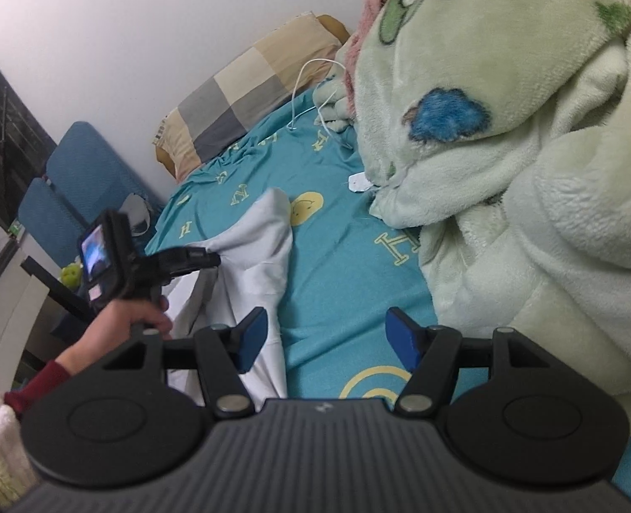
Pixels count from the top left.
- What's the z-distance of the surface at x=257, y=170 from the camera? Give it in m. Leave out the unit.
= 0.655
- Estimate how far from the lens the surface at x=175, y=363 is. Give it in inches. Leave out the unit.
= 3.3
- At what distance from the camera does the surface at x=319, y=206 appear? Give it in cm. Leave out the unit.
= 45.7
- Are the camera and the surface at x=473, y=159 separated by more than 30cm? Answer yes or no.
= no
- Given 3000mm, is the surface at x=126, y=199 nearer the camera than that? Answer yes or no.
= yes
